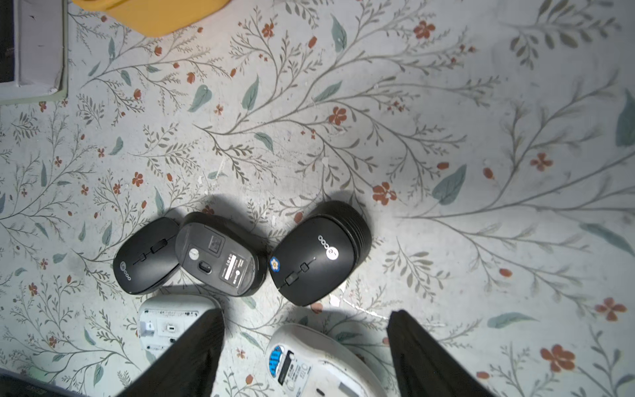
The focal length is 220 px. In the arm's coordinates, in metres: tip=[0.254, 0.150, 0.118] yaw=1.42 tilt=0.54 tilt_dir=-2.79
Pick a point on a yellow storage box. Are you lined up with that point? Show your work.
Yellow storage box: at (155, 17)
Going straight down, the gripper lands at: (338, 263)
Error right in the picture ≈ -0.175 m
Error up in the picture ≈ 0.208 m
Picture right, in the arm's axes = (cos(yaw), sin(yaw)) = (cos(1.42), sin(1.42)) = (0.150, 0.989)
Picture up, in the arm's axes = (-sin(yaw), cos(yaw)) = (-0.989, 0.150)
Move = error right · picture right + error up · picture up = -0.175 · (0.150, 0.989) + 0.208 · (-0.989, 0.150) = (-0.232, -0.142) m
Target = tip + move = (0.254, 0.150) + (-0.232, -0.142) = (0.022, 0.008) m
Length of the move = √((-0.232)² + (-0.142)²) = 0.272 m
Lined up (within 0.02 m)? 0.272 ≥ 0.02, so no
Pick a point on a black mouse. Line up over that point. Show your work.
Black mouse: at (146, 262)
Going straight down, the gripper lands at: (338, 263)
Error right in the picture ≈ -0.201 m
Error up in the picture ≈ -0.017 m
Picture right, in the arm's axes = (cos(yaw), sin(yaw)) = (cos(1.42), sin(1.42)) = (0.150, 0.989)
Picture up, in the arm's axes = (-sin(yaw), cos(yaw)) = (-0.989, 0.150)
Move = error right · picture right + error up · picture up = -0.201 · (0.150, 0.989) + (-0.017) · (-0.989, 0.150) = (-0.013, -0.201) m
Target = tip + move = (0.254, 0.150) + (-0.013, -0.201) = (0.241, -0.051) m
Length of the move = √((-0.013)² + (-0.201)²) = 0.201 m
Lined up before moving (within 0.02 m)? 0.201 ≥ 0.02, so no
